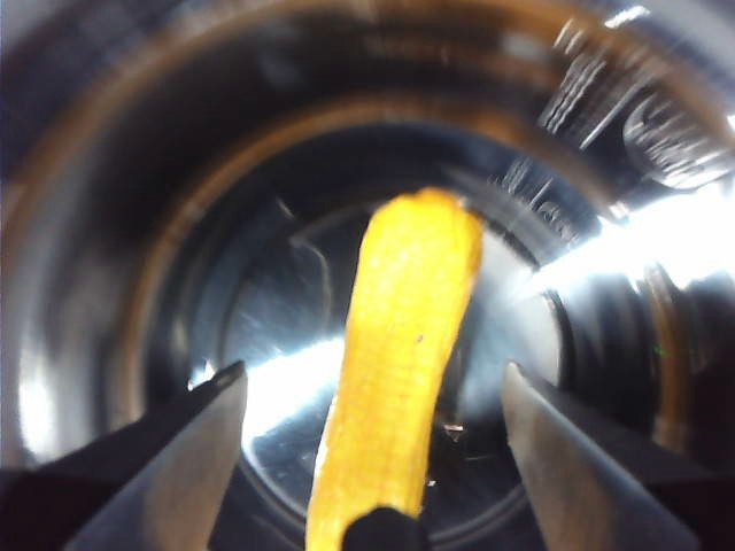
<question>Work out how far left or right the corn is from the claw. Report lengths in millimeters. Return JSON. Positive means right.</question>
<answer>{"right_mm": 7}</answer>
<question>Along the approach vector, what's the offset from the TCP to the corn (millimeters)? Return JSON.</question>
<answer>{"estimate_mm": 15}</answer>
